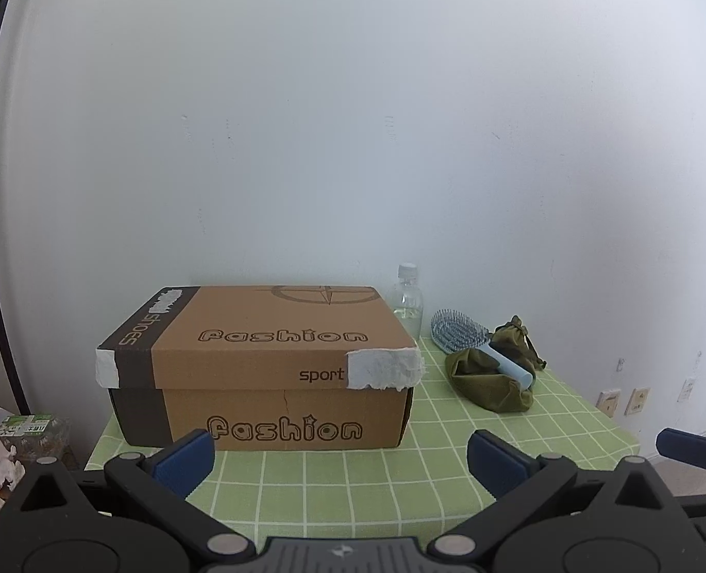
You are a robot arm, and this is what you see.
Operator: Work out how much farther the spot at pixel [628, 170] lies from the camera than the closed shoe box at pixel [259, 375] does.
Robot: 342 millimeters.
Operator: Determine whether the spot at pixel [468, 498] is positioned farther from the camera than the spot at pixel [621, 276].
Robot: Nope.
Operator: How far back from the lens is the spot at pixel [21, 285]?
Robot: 513 millimeters.
